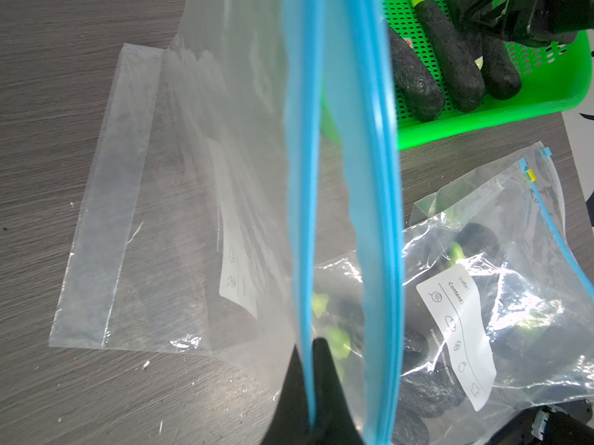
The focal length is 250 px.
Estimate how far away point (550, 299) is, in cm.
26.4
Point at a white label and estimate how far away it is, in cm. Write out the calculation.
Position in the image: (449, 291)
Endpoints: (439, 272), (491, 388)
Apparent span = √((491 - 439)² + (388 - 272)²) = 127 px
True span ≈ 12.9 cm
Distance = focal length · true span / apparent span = 250 · 12.9 / 127 = 25.4 cm
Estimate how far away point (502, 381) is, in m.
0.280
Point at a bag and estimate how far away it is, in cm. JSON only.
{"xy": [513, 340], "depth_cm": 27.3}
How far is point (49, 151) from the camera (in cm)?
21.8
